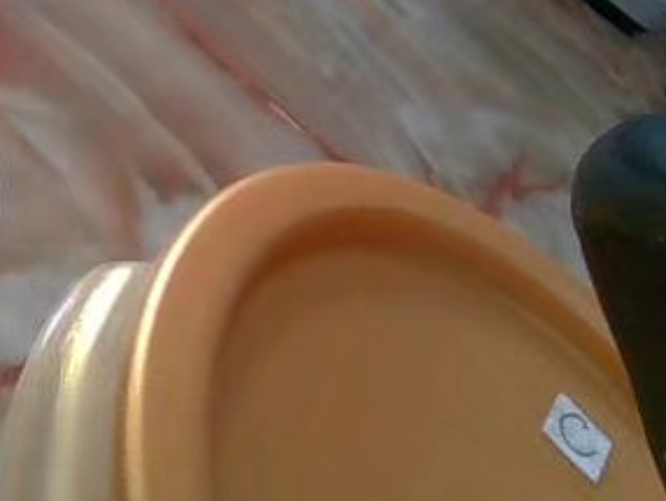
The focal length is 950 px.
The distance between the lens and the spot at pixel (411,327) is 15.0 cm.
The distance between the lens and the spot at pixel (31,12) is 22.2 cm.
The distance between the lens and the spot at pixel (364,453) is 13.1 cm.
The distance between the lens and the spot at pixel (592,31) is 58.9 cm.
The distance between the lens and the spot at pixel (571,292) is 17.1 cm.
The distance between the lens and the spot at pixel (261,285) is 13.0 cm.
